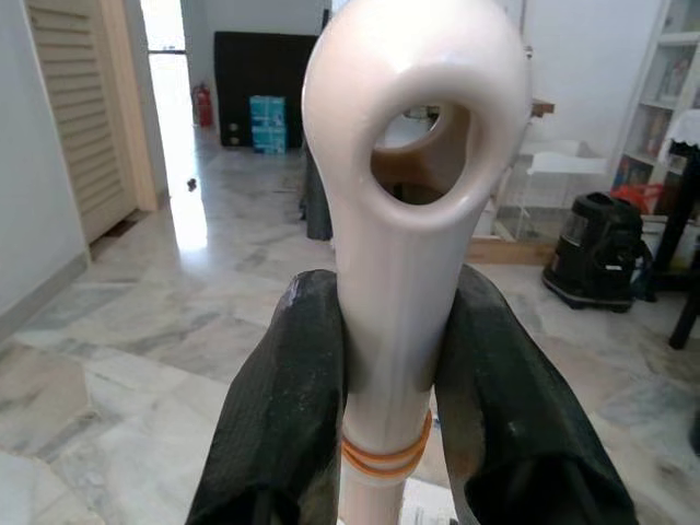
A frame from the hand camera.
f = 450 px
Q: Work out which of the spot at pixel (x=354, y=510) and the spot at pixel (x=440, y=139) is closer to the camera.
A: The spot at pixel (x=440, y=139).
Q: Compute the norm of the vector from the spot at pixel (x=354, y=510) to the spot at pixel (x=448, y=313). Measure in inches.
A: 2.7 in.
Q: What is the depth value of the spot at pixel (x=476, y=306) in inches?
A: 3.1 in.
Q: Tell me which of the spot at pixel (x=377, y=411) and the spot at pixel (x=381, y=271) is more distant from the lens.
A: The spot at pixel (x=377, y=411).
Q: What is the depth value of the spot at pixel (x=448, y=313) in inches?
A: 3.1 in.
